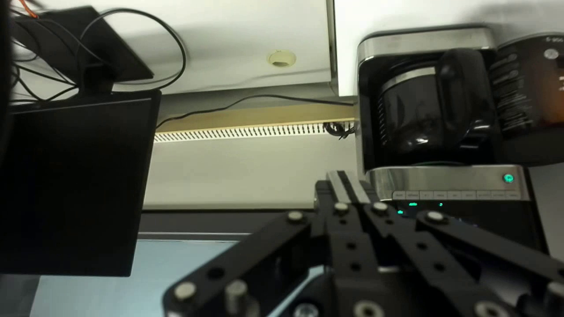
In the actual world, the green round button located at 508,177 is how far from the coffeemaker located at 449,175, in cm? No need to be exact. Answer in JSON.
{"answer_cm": 7}
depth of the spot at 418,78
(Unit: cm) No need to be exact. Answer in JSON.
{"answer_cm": 49}
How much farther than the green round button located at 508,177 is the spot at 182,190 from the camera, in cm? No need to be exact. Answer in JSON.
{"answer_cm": 48}
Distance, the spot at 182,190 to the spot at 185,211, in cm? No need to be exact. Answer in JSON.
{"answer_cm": 6}
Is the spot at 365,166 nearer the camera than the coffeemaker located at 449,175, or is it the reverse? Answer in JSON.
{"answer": "coffeemaker located at 449,175"}
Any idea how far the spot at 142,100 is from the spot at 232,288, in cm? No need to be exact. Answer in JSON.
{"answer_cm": 60}
